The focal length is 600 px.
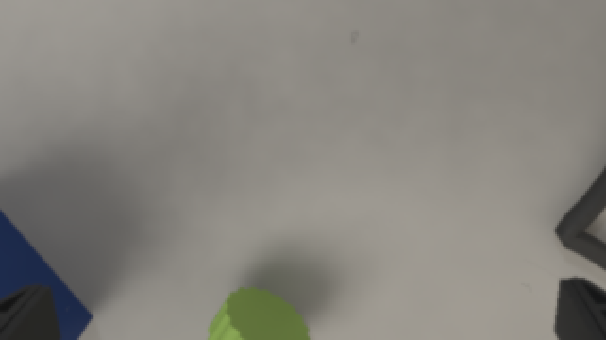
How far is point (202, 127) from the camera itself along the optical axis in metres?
0.149

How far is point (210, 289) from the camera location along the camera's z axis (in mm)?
166

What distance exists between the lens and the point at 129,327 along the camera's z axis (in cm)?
17.2

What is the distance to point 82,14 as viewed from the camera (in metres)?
0.141

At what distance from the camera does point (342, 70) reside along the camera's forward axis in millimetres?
141

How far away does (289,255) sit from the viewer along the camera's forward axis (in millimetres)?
161
